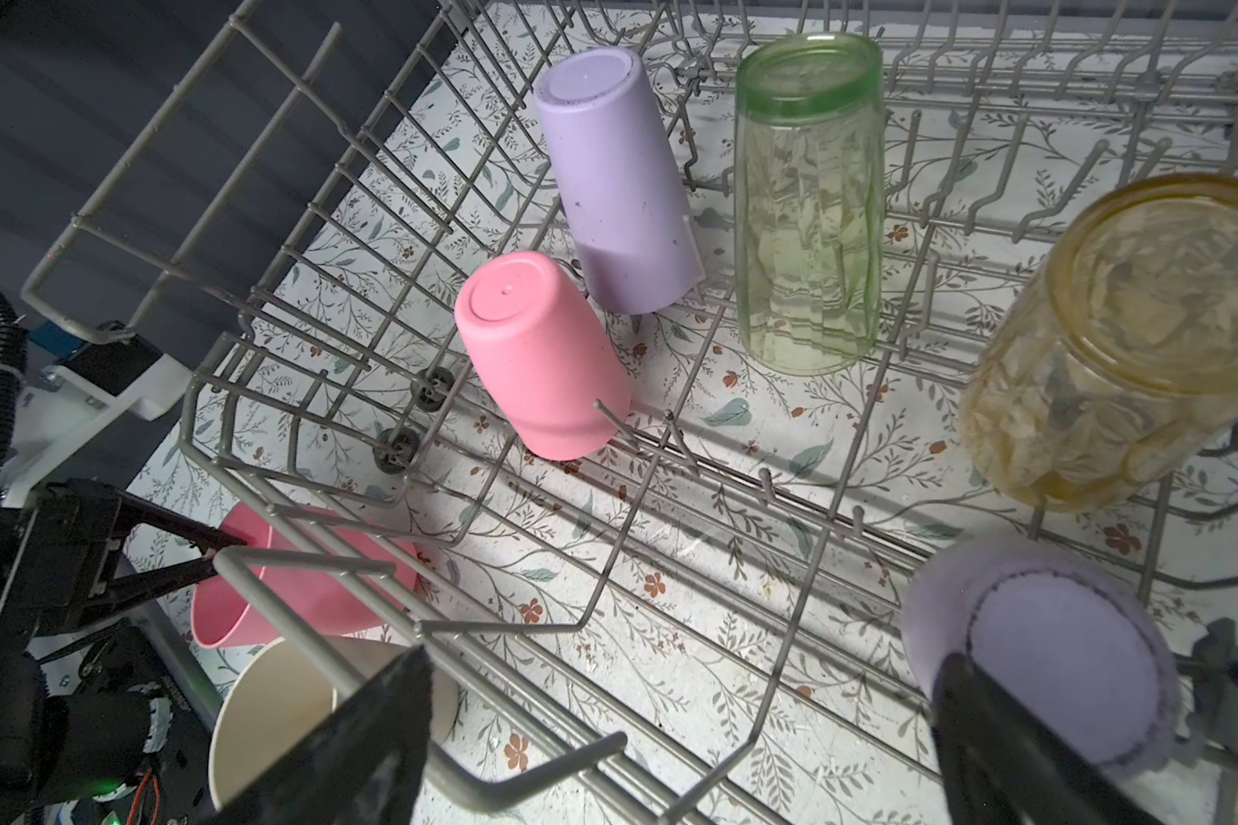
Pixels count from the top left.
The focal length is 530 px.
| the pink cup seen at (540, 348) real-world length | 11.6 cm |
| the lilac plastic tumbler seen at (623, 192) depth estimate | 28.5 cm |
| the lilac plastic tumbler seen at (623, 192) physical width | 6.5 cm |
